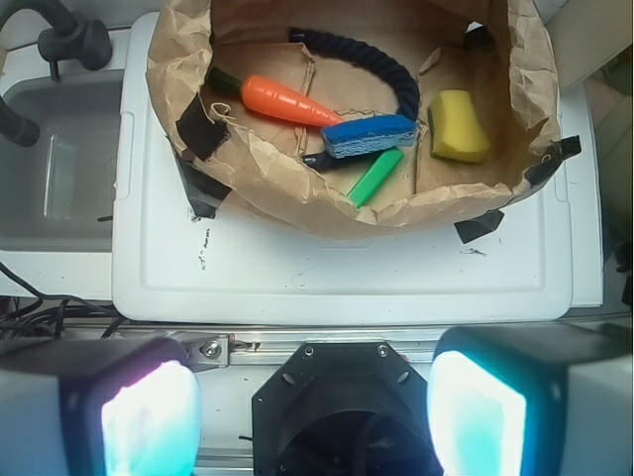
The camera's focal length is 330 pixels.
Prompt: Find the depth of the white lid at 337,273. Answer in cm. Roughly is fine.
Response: 28 cm

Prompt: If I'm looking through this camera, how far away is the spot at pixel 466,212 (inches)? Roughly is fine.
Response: 7 in

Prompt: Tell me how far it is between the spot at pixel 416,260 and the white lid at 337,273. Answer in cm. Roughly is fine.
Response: 7 cm

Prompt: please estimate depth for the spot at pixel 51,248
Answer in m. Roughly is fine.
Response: 0.30 m

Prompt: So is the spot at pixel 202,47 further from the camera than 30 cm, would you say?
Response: No

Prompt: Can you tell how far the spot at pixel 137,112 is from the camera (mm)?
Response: 297 mm

